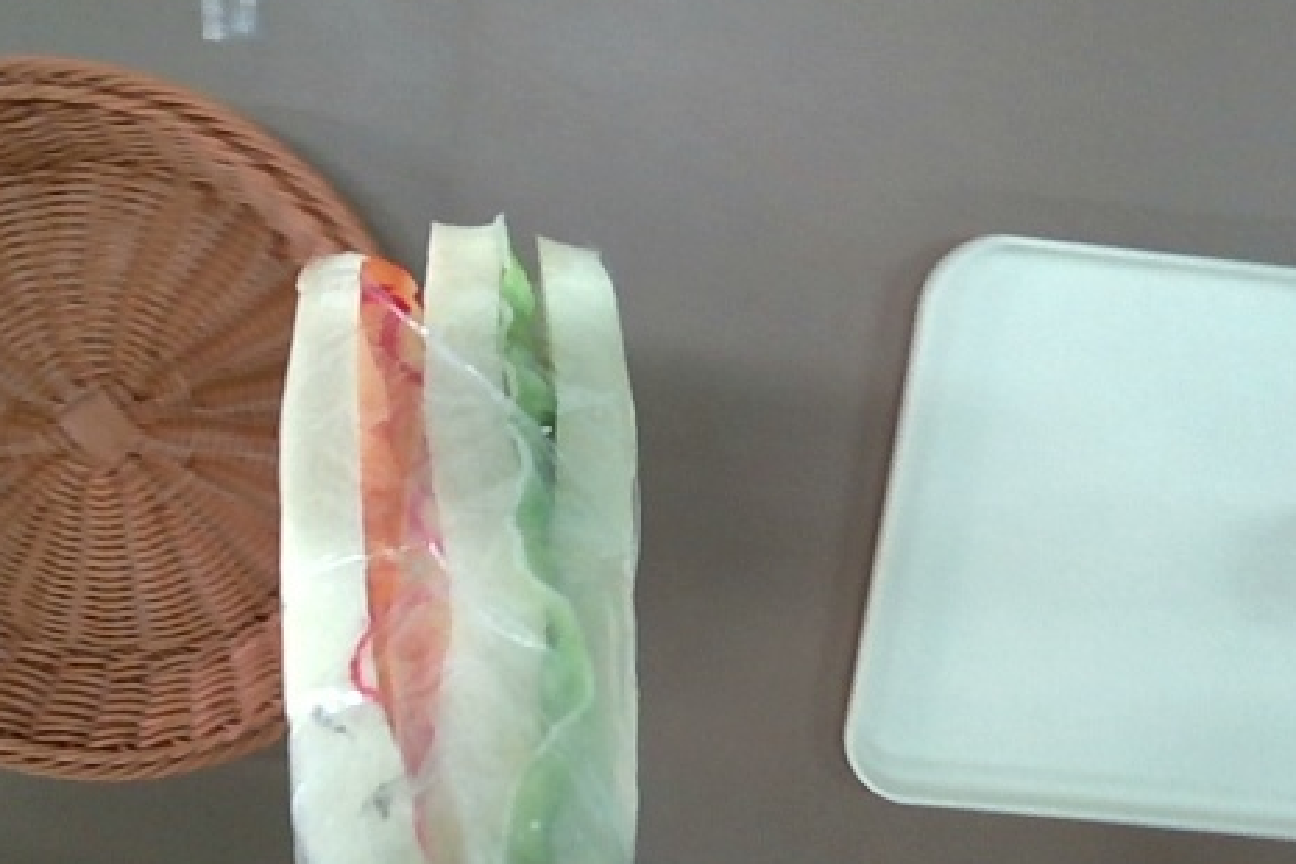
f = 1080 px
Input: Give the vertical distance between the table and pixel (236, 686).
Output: Around 0.037 m
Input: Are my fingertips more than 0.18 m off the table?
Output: Yes
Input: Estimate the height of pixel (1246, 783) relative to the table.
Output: Around 0.000 m
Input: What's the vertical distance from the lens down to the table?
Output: Around 0.469 m
